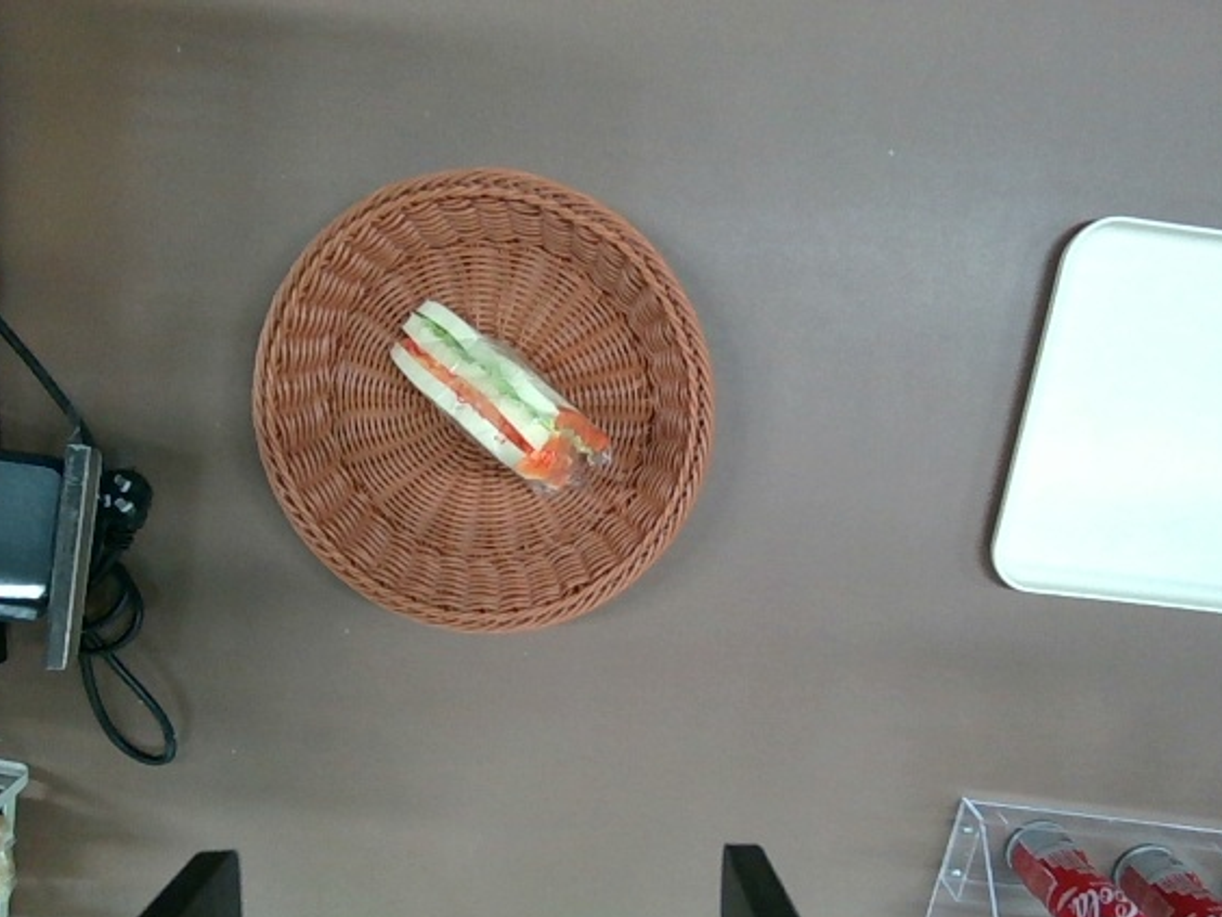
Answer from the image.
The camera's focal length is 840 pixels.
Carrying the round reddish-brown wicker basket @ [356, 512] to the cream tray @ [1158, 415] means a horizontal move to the right in the frame.
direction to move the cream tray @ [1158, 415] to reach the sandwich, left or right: left
